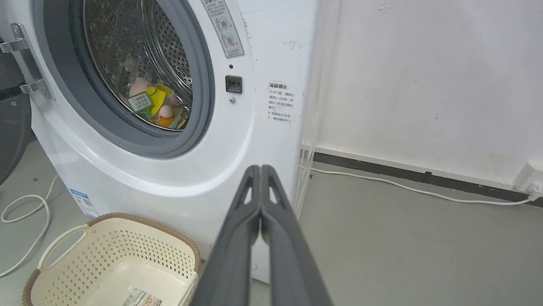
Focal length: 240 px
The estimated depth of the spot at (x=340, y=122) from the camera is eight hundred thirty-nine millimetres.
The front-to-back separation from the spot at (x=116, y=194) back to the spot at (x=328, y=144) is three hundred sixty-seven millimetres.
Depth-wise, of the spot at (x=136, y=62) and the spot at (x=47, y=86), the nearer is the spot at (x=47, y=86).
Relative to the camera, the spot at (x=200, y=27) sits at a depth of two hundred eighty-eight millimetres.
